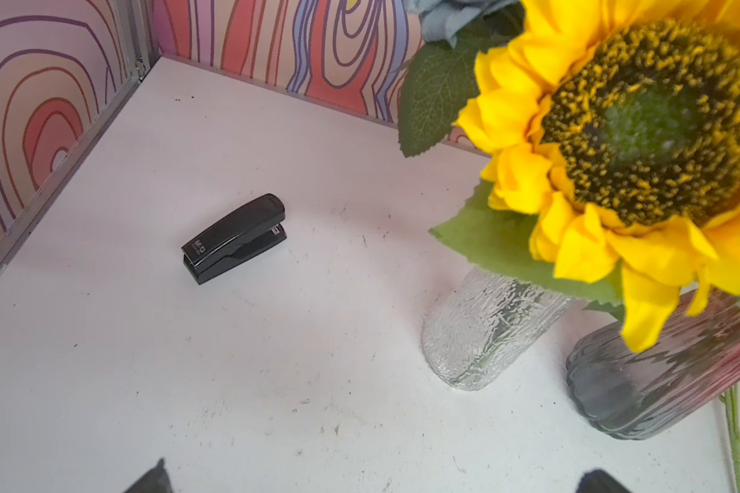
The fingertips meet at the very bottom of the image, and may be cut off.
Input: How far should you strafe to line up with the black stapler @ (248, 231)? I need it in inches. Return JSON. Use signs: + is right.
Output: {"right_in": -4.5}
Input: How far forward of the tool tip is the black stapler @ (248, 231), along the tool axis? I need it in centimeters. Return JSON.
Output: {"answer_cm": 29.4}
